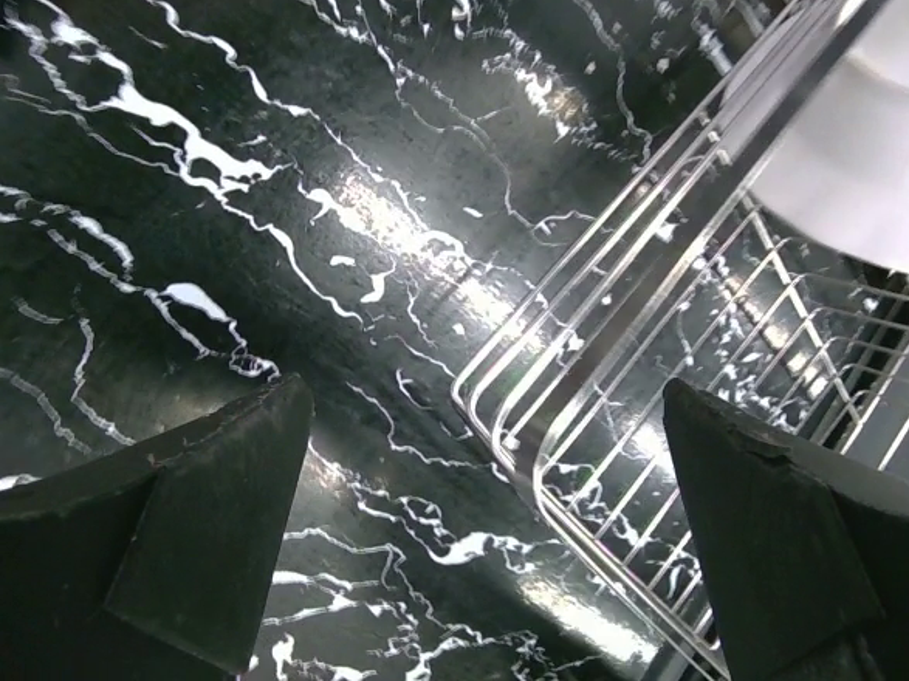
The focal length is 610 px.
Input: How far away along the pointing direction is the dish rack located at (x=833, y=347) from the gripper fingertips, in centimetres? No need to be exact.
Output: 18 centimetres
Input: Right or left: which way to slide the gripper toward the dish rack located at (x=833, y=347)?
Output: right
